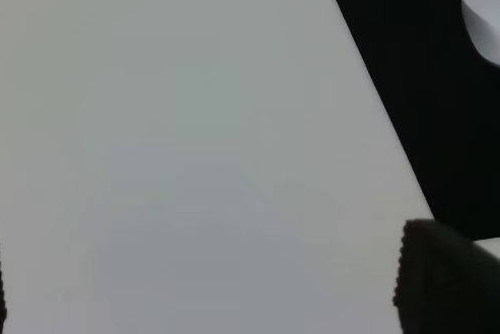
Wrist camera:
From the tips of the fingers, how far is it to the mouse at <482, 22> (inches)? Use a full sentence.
The distance from the fingertips to the mouse at <482, 22> is 16.9 in.
